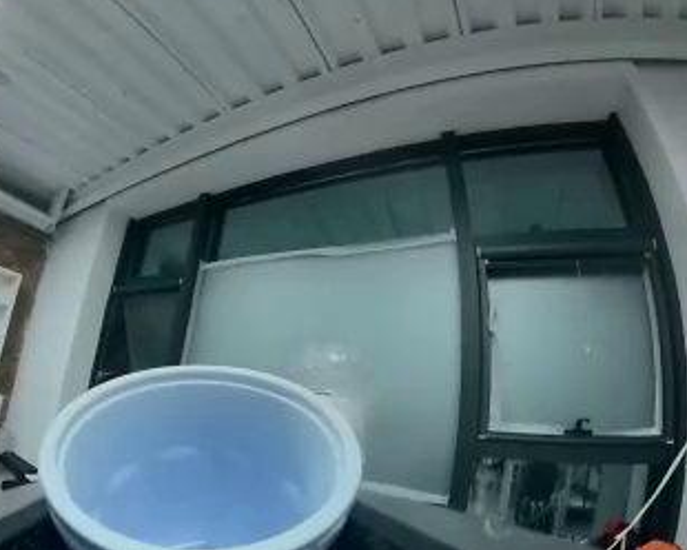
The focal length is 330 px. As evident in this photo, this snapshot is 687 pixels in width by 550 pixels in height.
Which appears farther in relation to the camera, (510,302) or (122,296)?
(122,296)

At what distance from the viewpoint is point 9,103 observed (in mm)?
1479

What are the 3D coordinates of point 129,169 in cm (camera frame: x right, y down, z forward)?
(-163.3, -92.4, 229.8)

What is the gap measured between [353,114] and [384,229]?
0.64m

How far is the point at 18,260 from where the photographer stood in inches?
89.38

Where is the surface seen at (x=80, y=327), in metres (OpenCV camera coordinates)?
(-2.000, 0.369, 2.029)

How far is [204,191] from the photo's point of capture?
2374mm

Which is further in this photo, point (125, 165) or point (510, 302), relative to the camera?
point (125, 165)

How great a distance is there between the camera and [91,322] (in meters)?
2.13

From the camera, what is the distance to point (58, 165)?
7.116ft

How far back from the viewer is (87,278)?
2.15m

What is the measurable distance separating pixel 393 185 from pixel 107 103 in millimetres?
1902

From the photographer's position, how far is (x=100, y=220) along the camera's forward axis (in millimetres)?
2385

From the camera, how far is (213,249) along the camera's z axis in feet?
7.57

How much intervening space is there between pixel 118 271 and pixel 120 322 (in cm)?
47.3

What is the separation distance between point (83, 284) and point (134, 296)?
0.45m

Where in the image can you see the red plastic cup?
(200,480)
